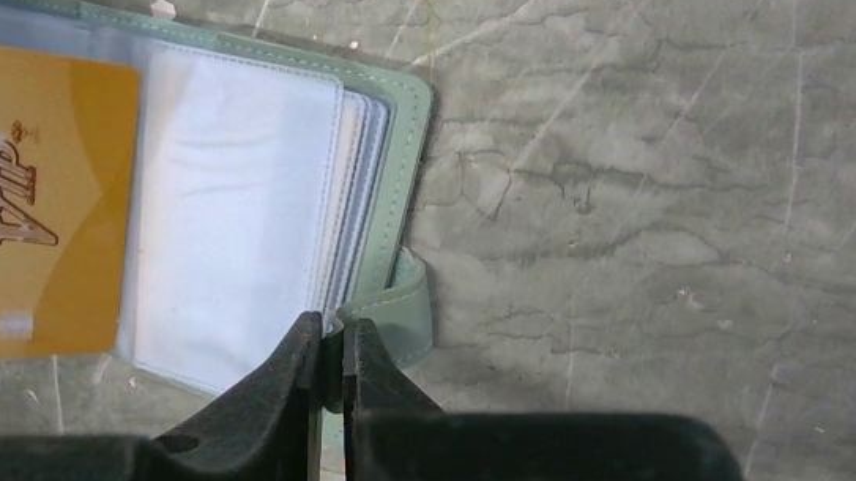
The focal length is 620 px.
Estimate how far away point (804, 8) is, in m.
0.121
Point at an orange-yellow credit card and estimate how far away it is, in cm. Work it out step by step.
Location: (16, 137)
Endpoints: (11, 49), (11, 355)
Apparent size = 355 − 49 = 306 px
Real size ≈ 8.2 cm
Depth = focal length × real size / apparent size = 620 × 8.2 / 306 = 16.6 cm
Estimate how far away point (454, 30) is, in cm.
14.3
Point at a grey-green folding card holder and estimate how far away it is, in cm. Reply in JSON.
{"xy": [279, 153], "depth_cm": 15.7}
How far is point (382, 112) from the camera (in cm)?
15.1
